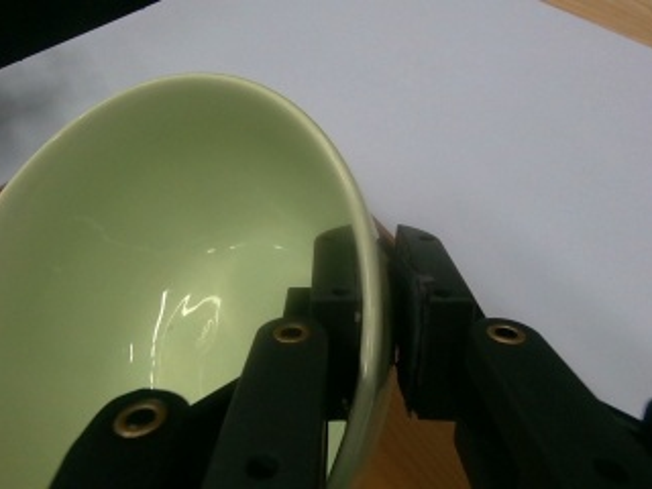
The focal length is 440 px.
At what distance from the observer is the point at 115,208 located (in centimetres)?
16.3

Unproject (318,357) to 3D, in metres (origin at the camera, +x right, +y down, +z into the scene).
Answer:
(-0.001, 0.017, 0.065)

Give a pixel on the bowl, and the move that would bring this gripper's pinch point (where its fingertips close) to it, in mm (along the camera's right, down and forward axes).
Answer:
(151, 296), offset (-77, 14, 60)

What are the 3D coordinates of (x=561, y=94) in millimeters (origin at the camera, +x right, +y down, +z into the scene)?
(150, -95, 279)

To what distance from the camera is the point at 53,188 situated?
0.15 metres

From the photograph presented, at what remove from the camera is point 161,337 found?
0.17m

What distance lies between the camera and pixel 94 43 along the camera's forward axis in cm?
42.6

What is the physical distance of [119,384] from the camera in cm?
16.4

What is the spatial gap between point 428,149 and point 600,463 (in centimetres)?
24.2

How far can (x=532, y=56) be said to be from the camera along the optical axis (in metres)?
0.30

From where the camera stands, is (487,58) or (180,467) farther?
(487,58)

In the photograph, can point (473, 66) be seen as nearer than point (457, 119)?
No

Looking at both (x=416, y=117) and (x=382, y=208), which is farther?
(x=416, y=117)

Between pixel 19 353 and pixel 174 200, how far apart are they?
7.0cm

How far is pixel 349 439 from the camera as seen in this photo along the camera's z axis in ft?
0.23

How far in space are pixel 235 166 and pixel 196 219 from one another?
29mm

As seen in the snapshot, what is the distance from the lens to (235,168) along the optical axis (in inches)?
6.11

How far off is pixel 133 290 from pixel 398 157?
0.561 ft
